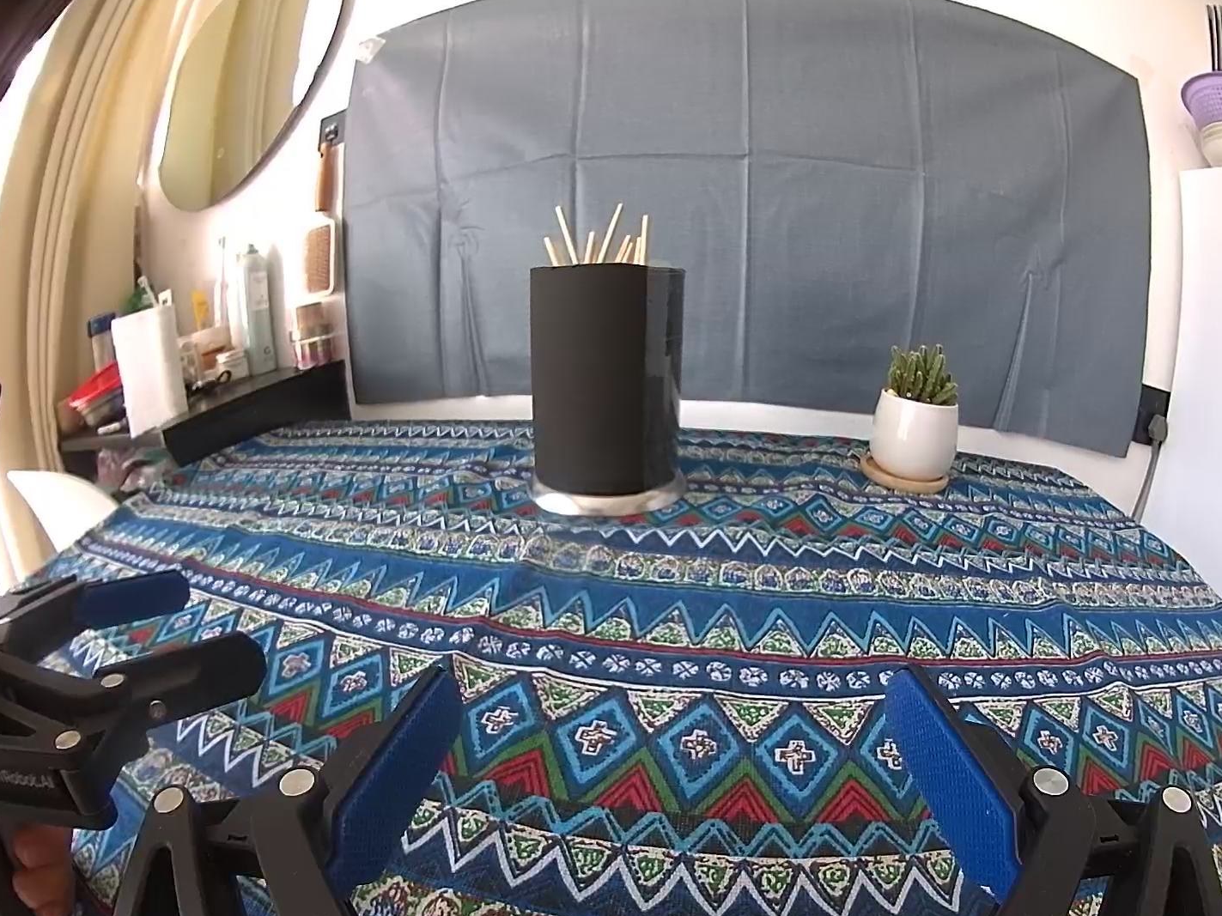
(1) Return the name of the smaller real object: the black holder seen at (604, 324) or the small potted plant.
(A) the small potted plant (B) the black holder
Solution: (A) the small potted plant
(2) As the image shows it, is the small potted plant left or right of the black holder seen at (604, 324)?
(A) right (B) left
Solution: (A) right
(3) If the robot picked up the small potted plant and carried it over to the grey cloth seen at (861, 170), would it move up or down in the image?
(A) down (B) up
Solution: (B) up
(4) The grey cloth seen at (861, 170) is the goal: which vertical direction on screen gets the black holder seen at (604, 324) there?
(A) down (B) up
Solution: (B) up
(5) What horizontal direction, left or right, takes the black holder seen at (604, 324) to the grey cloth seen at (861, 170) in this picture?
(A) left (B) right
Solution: (B) right
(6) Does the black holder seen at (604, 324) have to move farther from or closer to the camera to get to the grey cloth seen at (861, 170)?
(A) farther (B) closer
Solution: (A) farther
